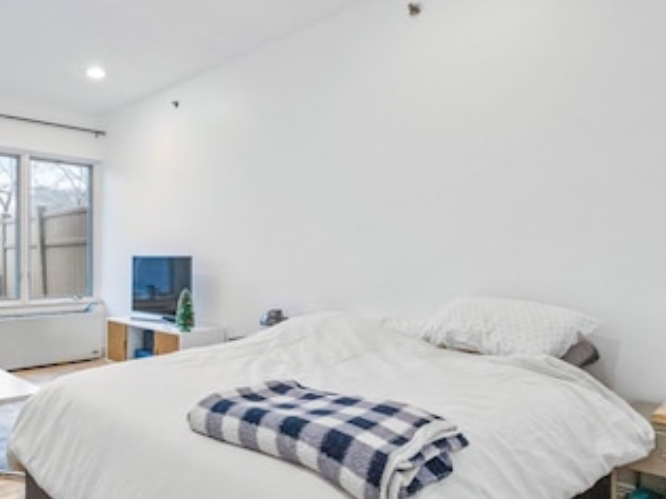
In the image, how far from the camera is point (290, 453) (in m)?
1.27

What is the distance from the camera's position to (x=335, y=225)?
3.59m

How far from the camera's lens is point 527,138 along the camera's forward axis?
2.94 m

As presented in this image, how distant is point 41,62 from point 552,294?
3988 mm

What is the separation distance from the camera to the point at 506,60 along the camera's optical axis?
3.01 metres

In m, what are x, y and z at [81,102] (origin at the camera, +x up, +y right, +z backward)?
(1.56, -2.68, -4.94)

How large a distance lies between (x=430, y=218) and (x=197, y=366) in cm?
168

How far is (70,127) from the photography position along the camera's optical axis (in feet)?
16.6

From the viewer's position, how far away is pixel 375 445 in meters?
1.21

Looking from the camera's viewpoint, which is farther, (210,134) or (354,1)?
(210,134)

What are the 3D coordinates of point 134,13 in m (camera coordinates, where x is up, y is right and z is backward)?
(1.58, -1.36, -3.24)

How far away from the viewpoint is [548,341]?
2.52 metres

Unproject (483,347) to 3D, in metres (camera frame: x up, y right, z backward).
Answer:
(-0.47, 0.64, -2.63)

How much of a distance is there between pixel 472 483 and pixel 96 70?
423 centimetres

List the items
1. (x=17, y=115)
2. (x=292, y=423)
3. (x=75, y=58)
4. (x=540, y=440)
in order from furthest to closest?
1. (x=17, y=115)
2. (x=75, y=58)
3. (x=540, y=440)
4. (x=292, y=423)

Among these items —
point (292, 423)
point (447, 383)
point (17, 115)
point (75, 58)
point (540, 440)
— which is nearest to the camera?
point (292, 423)

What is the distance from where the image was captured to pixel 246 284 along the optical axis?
4.08m

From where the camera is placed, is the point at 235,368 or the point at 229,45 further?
the point at 229,45

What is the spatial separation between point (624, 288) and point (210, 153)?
3.07 m

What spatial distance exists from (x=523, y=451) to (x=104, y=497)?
1.25 metres

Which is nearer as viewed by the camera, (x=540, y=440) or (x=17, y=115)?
(x=540, y=440)

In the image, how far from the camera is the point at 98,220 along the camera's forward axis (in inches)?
213

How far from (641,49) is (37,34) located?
3.56 metres
